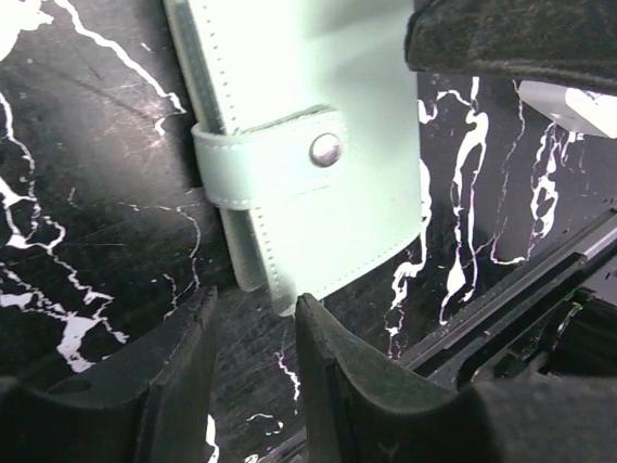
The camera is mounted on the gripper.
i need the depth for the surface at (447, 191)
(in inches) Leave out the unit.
8.7

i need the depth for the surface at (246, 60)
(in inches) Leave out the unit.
4.6

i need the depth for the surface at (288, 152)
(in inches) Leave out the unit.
5.1

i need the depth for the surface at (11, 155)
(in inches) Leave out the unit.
4.3

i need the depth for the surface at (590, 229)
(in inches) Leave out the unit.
13.5

